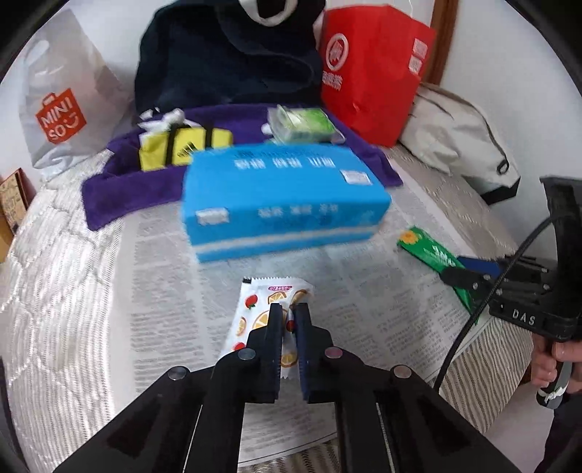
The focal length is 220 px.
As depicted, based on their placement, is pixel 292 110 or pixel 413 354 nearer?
pixel 413 354

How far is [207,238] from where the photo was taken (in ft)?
0.474

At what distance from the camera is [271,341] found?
0.087 m

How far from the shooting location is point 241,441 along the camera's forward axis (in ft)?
0.301

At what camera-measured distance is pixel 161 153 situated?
204 millimetres

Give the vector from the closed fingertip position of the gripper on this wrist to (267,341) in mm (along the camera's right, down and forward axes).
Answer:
(-8, 2, -44)

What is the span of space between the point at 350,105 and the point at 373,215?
25.9 centimetres

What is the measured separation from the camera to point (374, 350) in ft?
0.452

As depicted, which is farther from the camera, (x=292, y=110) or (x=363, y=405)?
(x=292, y=110)

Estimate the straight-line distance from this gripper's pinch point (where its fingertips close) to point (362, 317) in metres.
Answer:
0.061

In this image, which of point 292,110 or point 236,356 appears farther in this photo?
point 292,110

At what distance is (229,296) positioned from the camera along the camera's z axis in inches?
6.07

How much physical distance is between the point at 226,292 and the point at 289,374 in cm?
7.3

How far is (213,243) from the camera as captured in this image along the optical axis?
15.1 cm

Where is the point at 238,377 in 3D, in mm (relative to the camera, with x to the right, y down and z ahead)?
(-17, 42, 66)

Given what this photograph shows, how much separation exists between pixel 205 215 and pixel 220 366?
0.090m

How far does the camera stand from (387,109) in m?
0.297

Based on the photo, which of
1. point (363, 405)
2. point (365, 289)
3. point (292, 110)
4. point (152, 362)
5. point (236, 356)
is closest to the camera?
point (363, 405)

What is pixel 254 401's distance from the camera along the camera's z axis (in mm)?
64

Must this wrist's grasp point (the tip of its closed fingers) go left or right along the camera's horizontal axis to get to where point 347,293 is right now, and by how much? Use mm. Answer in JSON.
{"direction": "right", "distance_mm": 47}

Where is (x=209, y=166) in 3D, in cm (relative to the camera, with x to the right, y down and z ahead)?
(-5.8, -6.4, 15.1)

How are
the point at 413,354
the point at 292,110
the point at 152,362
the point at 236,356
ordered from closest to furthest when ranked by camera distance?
the point at 236,356 → the point at 152,362 → the point at 413,354 → the point at 292,110

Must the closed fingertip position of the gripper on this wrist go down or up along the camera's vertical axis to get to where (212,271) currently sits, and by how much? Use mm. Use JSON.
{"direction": "up", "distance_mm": 20}

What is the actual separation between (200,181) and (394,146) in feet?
1.318

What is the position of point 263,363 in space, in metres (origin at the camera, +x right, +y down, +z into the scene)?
(-0.009, 0.041, 0.076)

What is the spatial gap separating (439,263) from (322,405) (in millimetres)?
163

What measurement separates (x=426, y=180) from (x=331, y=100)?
234 mm
